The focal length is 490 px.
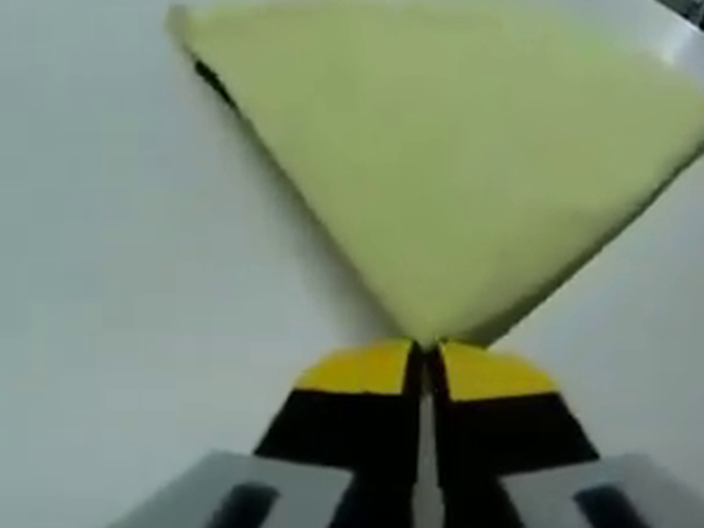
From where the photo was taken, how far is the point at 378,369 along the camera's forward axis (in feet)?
0.36

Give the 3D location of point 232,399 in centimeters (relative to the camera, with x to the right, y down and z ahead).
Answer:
(-3.1, 3.6, 12.2)

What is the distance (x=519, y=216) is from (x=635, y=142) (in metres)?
0.13

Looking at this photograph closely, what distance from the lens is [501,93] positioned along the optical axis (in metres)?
0.25

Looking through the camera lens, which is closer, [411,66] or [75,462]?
[75,462]

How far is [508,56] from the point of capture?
0.28 m

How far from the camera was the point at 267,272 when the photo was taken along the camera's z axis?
5.89 inches

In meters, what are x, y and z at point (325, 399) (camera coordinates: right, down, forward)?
(-0.006, 0.028, 0.098)

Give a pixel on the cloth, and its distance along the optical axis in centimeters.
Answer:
(457, 140), 21.0 centimeters

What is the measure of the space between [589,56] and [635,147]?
125 millimetres

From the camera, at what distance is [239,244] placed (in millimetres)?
154

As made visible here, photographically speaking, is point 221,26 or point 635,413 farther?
point 221,26

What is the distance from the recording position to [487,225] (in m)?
0.18

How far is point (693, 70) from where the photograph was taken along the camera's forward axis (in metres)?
0.41

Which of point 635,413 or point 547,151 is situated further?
point 547,151

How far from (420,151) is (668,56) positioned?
0.42 m

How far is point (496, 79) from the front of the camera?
0.26m

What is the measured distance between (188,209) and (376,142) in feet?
0.27
